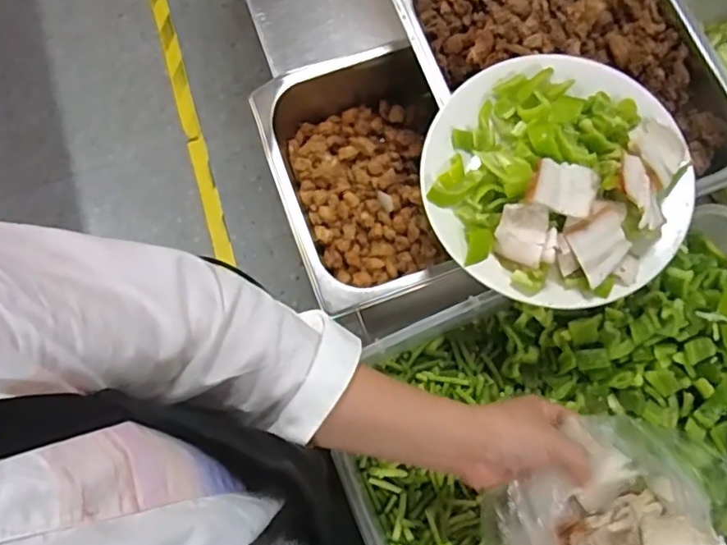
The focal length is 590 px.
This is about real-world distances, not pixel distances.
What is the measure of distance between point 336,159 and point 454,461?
355 mm

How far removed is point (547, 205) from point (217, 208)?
1247mm

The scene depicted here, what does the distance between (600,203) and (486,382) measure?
199 mm

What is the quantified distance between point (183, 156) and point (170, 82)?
0.295 meters

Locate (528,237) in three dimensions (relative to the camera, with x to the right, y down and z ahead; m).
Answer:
(0.127, -0.027, 0.457)

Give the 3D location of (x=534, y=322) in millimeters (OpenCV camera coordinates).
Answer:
(163, 47, 565)

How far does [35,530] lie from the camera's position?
193 mm

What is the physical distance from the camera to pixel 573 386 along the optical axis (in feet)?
1.797

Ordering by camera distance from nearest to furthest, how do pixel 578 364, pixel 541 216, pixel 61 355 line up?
pixel 61 355 → pixel 541 216 → pixel 578 364

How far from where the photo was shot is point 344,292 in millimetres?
545

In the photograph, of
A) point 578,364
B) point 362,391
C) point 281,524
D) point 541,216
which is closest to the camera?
point 281,524

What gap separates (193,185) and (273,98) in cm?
104.8

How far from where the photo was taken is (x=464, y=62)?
0.552m

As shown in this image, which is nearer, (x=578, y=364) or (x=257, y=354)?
(x=257, y=354)

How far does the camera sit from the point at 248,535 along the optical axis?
26.2cm

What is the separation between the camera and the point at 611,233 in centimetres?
45.4

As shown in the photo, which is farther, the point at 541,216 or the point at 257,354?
the point at 541,216

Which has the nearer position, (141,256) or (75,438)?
(75,438)

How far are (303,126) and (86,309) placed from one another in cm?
41.9

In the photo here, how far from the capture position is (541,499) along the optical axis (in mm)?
438

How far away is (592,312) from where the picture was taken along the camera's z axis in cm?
54.8

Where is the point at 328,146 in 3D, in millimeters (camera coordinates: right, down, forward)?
(-39, -139, 645)

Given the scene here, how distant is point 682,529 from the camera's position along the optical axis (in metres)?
0.407
